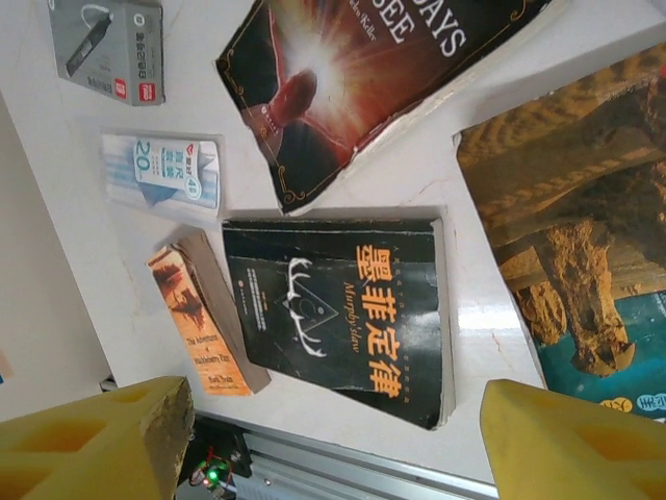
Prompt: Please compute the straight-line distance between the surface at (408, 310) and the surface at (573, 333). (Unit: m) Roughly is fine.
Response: 0.10 m.

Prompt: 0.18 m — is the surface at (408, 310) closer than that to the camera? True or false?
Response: False.

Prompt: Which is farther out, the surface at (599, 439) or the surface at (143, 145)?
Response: The surface at (143, 145).

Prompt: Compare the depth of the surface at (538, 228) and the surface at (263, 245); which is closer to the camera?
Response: The surface at (538, 228).

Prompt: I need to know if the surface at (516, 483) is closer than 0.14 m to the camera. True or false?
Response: True.

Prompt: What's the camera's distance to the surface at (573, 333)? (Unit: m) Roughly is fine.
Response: 0.22 m.

